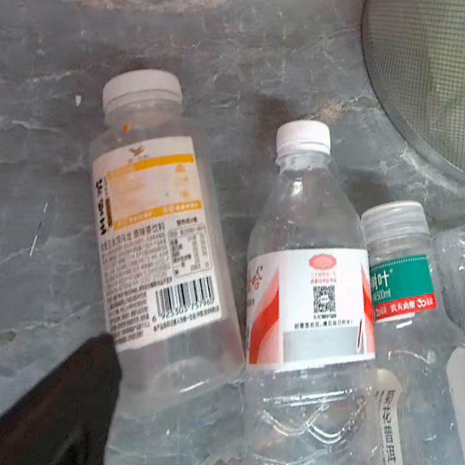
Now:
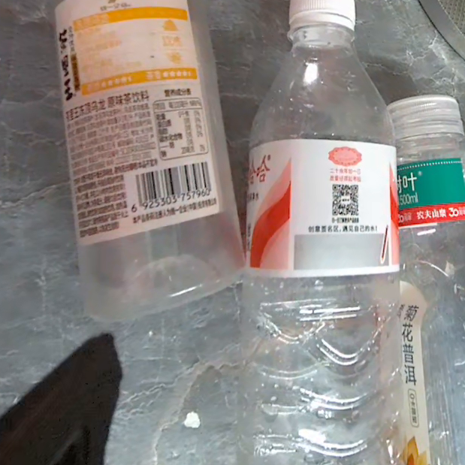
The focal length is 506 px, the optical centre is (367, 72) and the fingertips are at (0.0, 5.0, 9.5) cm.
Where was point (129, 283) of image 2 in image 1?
[150, 385]
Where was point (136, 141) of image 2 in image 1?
[155, 263]
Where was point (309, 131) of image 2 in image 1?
[293, 243]
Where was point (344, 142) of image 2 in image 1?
[321, 250]
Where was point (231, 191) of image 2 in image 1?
[232, 298]
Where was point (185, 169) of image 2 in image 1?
[194, 283]
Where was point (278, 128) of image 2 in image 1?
[268, 242]
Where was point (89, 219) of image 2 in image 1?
[119, 331]
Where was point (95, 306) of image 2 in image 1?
[124, 407]
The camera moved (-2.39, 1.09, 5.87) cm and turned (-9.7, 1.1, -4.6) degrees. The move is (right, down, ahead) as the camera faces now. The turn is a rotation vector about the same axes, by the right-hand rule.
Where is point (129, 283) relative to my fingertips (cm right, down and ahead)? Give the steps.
Match in image 1: (150, 385)
Lens distortion: small, but non-square pixels can throw off triangulation
Estimated depth: about 17.1 cm
Right of the camera: about -8.1 cm
Down from the camera: about 6.7 cm
From the fingertips = (right, down, depth) - fingertips = (-8.1, 6.7, 17.1) - (0.0, 5.0, 9.5) = (-8.1, 1.7, 7.6) cm
Between the fingers? no
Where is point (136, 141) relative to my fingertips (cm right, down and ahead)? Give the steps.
Match in image 1: (155, 263)
Lens distortion: small, but non-square pixels can throw off triangulation
Estimated depth: about 17.7 cm
Right of the camera = (x - centre x) * depth / focal length = (136 - 367) * 17.7 / 506 = -8.1 cm
Down from the camera = (y - centre y) * depth / focal length = (141 - 72) * 17.7 / 506 = 2.4 cm
From the fingertips = (right, down, depth) - fingertips = (-8.1, 2.4, 17.7) - (0.0, 5.0, 9.5) = (-8.1, -2.6, 8.2) cm
Between the fingers? no
